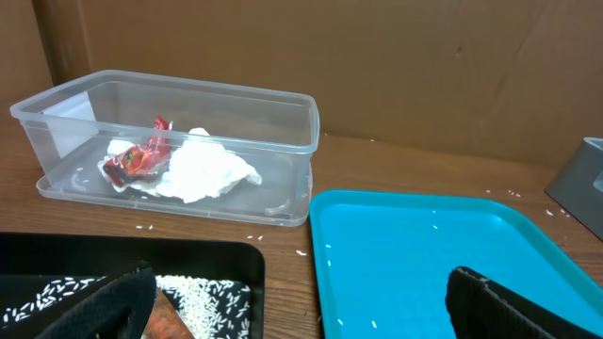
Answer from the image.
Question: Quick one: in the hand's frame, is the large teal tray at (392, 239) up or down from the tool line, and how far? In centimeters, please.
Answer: 16.2 centimeters down

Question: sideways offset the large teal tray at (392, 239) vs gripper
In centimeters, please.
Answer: 10.7 centimeters right

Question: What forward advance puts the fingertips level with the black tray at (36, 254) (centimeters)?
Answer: 12.5 centimeters

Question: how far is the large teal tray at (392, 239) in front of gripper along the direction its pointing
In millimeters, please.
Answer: 220 millimeters

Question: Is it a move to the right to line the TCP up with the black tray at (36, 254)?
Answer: No

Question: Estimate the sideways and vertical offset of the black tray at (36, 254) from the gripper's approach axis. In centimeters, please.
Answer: 22.2 centimeters left and 10.2 centimeters down

